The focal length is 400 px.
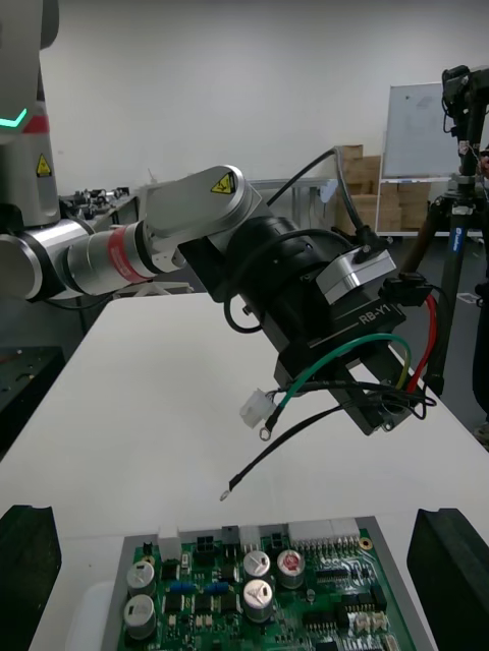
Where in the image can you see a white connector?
[254, 408]

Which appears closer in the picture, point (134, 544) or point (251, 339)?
point (134, 544)

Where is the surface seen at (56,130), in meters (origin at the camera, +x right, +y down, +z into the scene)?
(-2.030, -2.187, 4.416)

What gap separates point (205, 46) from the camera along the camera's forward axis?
4197 mm

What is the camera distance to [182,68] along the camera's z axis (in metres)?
4.254

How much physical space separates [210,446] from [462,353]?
229.6cm

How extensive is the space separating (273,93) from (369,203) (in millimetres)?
1604

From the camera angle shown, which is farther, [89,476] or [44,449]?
[44,449]

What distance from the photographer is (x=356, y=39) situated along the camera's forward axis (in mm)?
4215

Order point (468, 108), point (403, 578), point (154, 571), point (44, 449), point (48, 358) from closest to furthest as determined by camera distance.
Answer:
point (154, 571) < point (403, 578) < point (44, 449) < point (468, 108) < point (48, 358)

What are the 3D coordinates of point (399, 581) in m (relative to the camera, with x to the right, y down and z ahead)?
(0.105, 0.166, 0.258)

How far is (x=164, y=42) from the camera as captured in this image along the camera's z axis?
4177mm

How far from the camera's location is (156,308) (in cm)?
116.9

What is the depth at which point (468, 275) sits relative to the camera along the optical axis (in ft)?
12.166

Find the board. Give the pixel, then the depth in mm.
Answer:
[265, 600], 239 mm

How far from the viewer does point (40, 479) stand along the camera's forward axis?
551 millimetres

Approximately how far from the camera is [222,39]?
418.5 cm

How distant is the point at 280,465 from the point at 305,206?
4552mm

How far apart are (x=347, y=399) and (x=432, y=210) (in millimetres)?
950
